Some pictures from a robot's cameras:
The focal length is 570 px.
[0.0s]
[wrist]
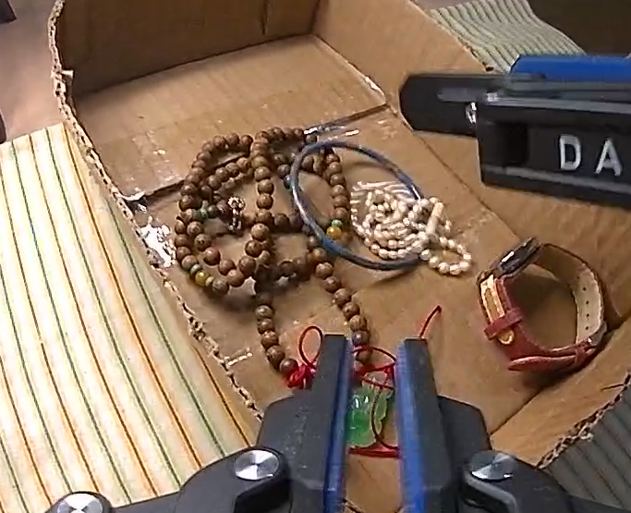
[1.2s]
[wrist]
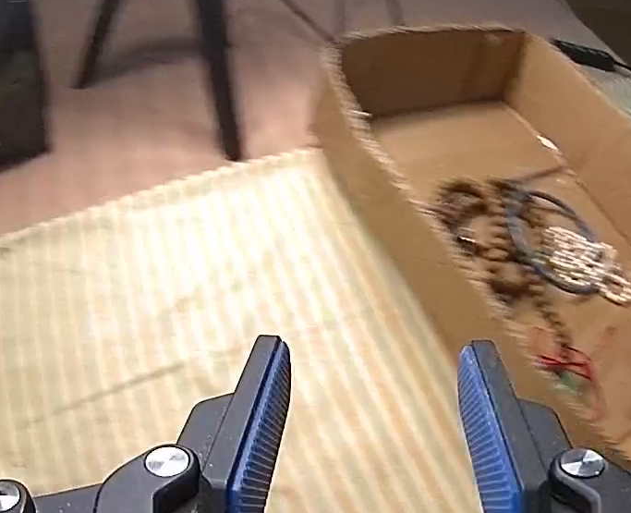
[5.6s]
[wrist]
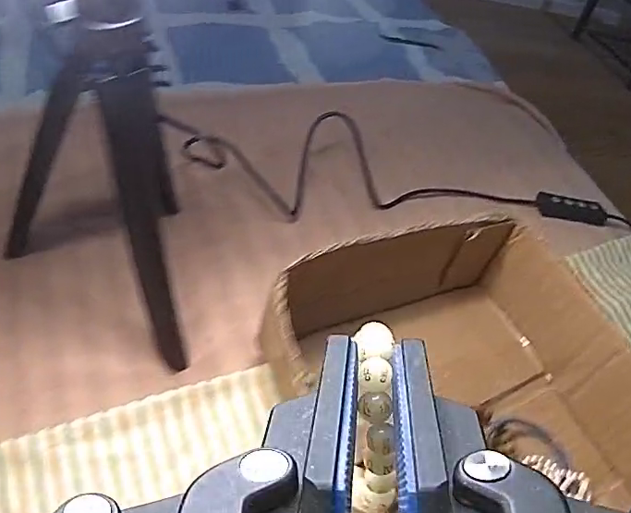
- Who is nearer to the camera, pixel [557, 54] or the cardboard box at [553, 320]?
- the cardboard box at [553, 320]
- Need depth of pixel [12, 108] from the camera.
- 40.1 cm
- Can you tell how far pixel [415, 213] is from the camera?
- 41.3 cm
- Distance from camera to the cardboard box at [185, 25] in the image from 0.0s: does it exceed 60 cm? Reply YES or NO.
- NO
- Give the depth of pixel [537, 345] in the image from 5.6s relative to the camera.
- 32.9 cm
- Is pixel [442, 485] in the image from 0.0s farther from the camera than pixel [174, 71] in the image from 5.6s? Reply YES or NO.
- NO
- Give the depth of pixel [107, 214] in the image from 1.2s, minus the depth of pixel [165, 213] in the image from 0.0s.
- 4.8 cm
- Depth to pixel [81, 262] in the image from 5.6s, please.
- 32.1 cm
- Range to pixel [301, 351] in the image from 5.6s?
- 30.0 cm
